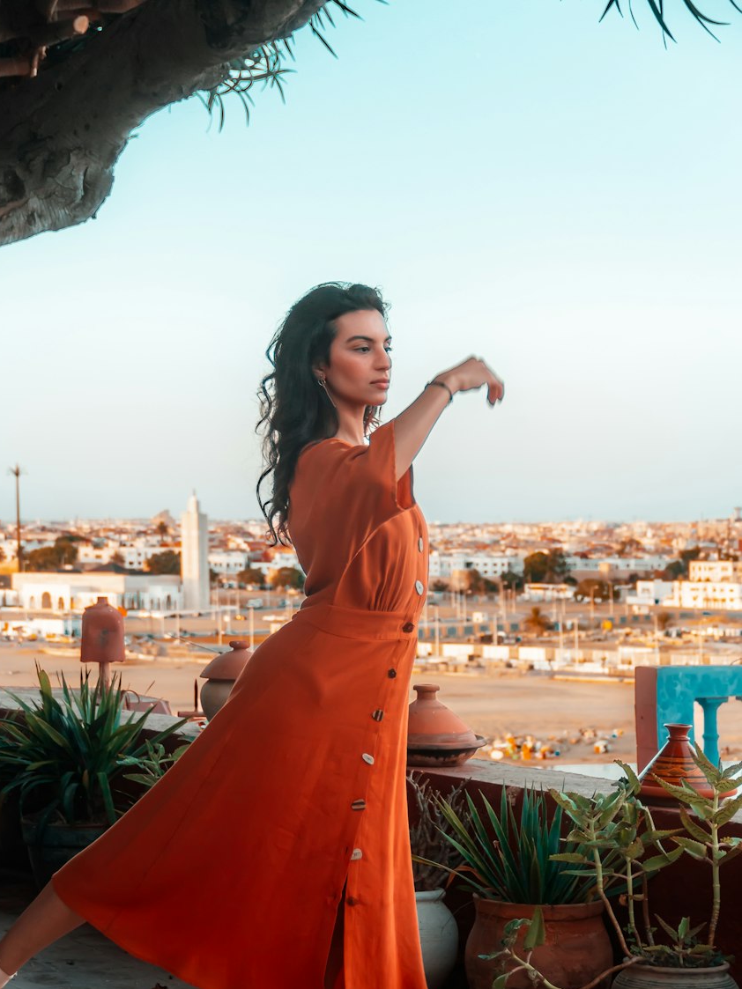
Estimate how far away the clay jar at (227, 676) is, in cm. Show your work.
Opposite edges: (244, 641), (203, 715)
True size ≈ 36.3 cm
Size in the image = √((244 − 203)² + (715 − 641)²) = 85 px
Focal length ≈ 1550 px
Depth = focal length × true size / size in the image = 1550 × 36.3 / 85 = 661.9 cm
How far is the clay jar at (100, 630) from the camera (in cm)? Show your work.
Opposite edges: (102, 596), (102, 663)
True size ≈ 34.2 cm
Size in the image = 663 − 596 = 67 px
Depth = focal length × true size / size in the image = 1550 × 34.2 / 67 = 791.2 cm
